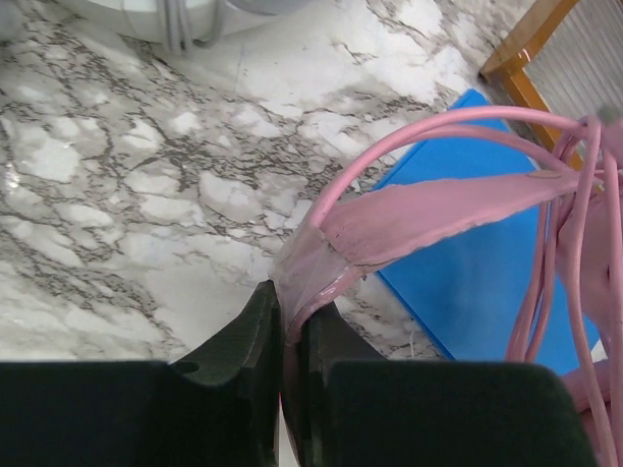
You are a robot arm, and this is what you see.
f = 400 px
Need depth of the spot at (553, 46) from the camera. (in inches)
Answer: Around 13.4 in.
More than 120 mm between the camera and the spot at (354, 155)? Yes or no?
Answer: yes
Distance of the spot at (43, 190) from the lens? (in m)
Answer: It's roughly 0.200 m from the lens.
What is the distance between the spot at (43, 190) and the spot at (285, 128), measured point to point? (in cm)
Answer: That's roughly 13.6 cm.
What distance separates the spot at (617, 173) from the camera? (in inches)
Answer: 5.9 in.
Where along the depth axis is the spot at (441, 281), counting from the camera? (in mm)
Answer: 286 mm, roughly.
